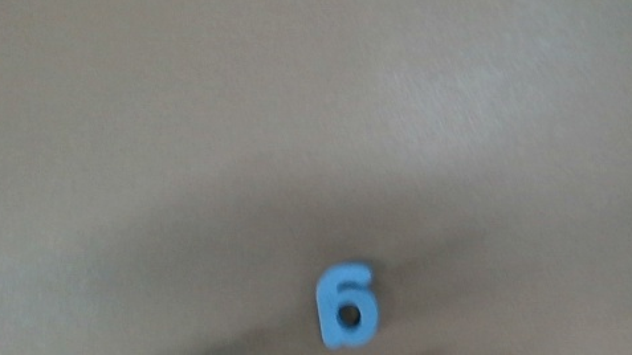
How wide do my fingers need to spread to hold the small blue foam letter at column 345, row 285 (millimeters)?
Roughly 22mm.
